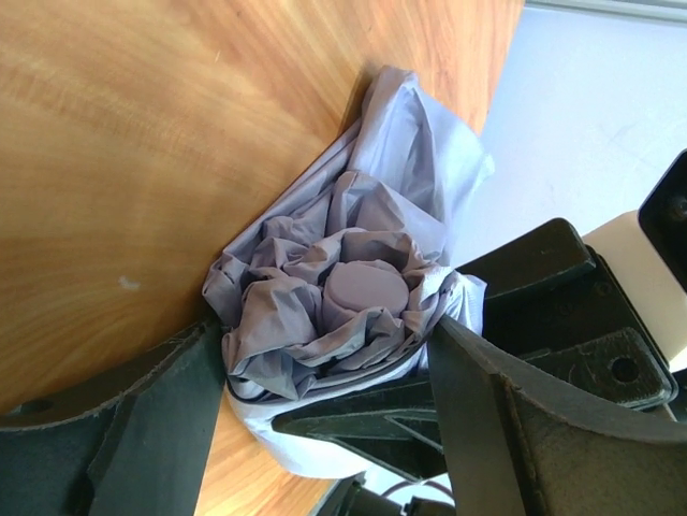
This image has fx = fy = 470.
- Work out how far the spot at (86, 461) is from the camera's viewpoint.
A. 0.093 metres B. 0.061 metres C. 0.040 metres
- B.
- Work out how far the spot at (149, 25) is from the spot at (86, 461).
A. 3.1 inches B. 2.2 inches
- A.
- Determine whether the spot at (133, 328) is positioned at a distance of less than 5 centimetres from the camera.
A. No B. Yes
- A.
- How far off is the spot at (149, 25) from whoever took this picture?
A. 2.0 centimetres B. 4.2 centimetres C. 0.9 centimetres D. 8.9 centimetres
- D.
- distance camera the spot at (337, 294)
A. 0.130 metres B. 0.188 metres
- A.
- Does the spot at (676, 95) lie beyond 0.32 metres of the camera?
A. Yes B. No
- A.
